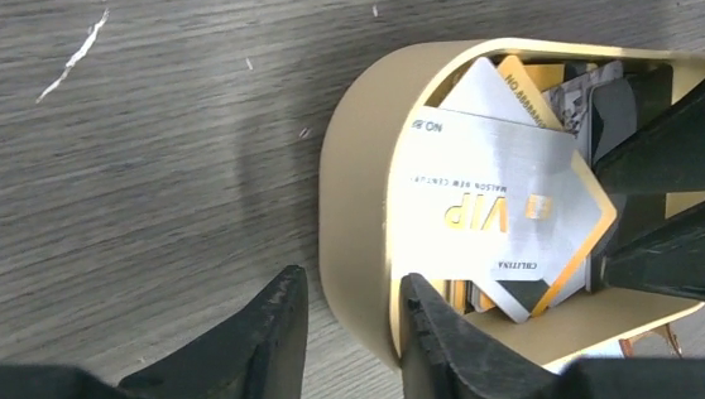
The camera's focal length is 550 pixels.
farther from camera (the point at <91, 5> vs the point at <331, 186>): point at <331, 186>
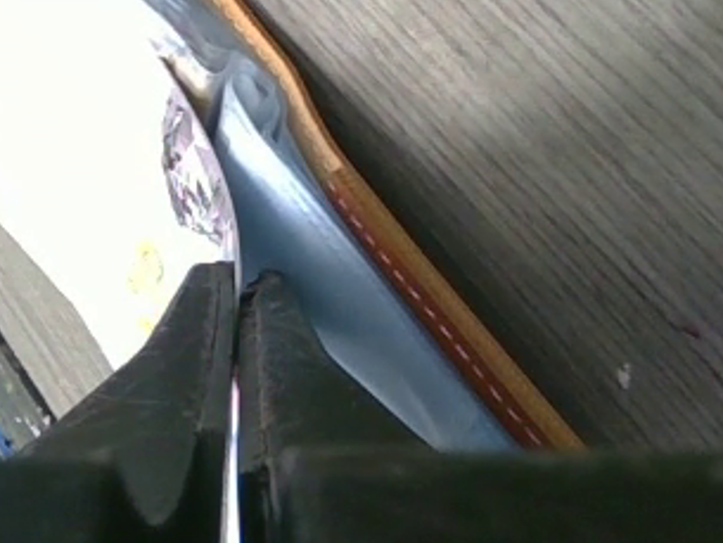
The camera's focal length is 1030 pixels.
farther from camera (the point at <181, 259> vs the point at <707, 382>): point at <181, 259>
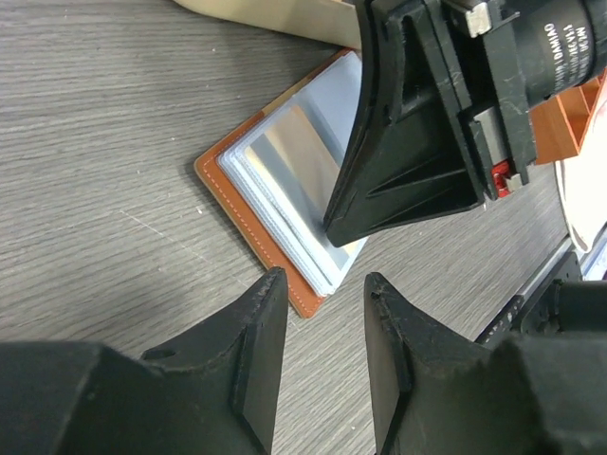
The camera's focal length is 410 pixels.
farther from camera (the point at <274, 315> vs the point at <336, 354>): point at <336, 354>
